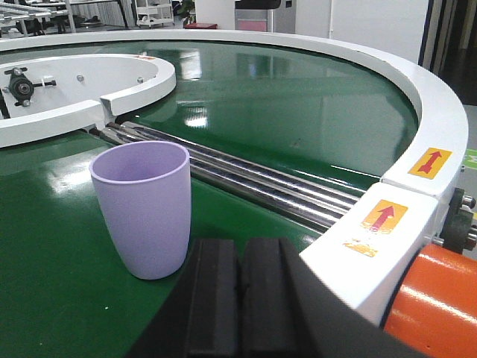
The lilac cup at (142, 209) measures 67 millimeters across.
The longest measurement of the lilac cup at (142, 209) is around 119 millimeters.
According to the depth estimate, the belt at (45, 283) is 316 millimeters from the camera.
